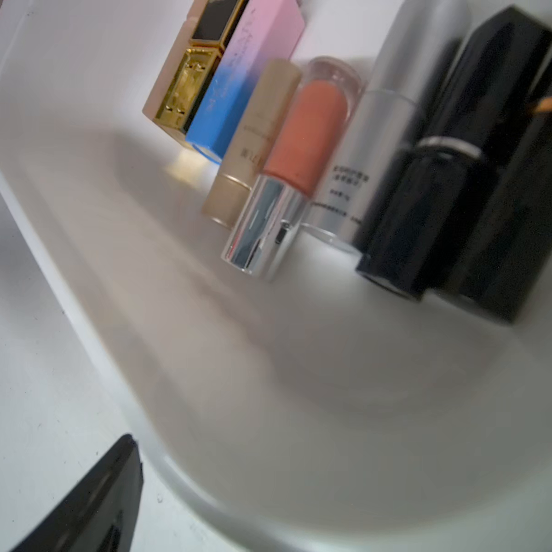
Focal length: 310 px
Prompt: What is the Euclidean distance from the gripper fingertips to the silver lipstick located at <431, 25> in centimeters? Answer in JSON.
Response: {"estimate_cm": 13.6}

